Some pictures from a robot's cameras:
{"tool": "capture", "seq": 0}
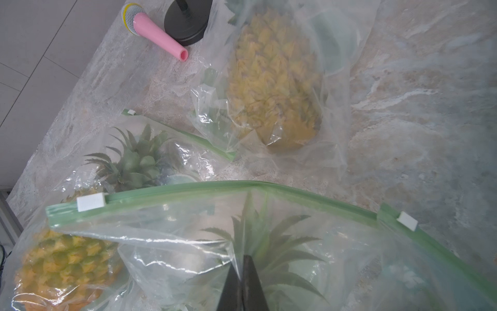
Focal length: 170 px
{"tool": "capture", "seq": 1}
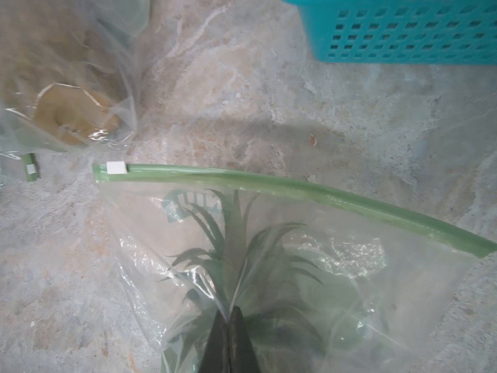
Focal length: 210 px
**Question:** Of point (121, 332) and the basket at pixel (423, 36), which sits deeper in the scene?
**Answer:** Point (121, 332).

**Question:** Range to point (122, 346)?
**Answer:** 235 mm.

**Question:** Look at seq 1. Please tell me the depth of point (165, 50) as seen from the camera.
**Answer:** 269 mm.

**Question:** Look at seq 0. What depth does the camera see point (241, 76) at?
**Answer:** 181 mm.

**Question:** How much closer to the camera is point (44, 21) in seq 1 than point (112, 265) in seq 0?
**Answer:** 55 mm.

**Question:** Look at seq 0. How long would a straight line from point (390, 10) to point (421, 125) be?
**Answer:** 168 mm.

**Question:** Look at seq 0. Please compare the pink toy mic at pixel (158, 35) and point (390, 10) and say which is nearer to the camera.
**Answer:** Point (390, 10).

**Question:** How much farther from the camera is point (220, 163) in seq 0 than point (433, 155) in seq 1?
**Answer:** 77 mm.

